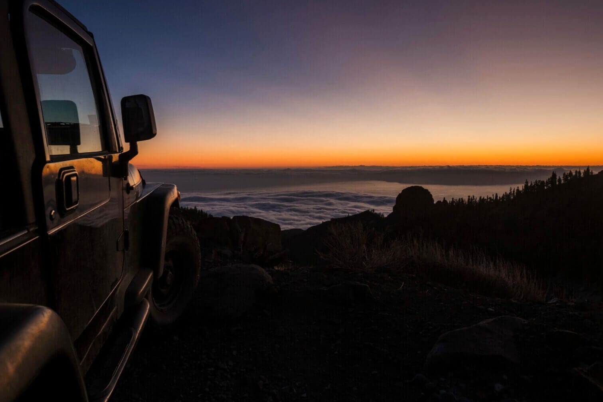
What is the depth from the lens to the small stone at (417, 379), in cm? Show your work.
Edges: (407, 380), (430, 380)
Real size across the line of sight ≈ 17.5 cm
Size in the image = 430 - 407 = 23 px
Focal length ≈ 380 px
Distance = focal length * real size / size in the image = 380 * 17.5 / 23 = 289.1 cm
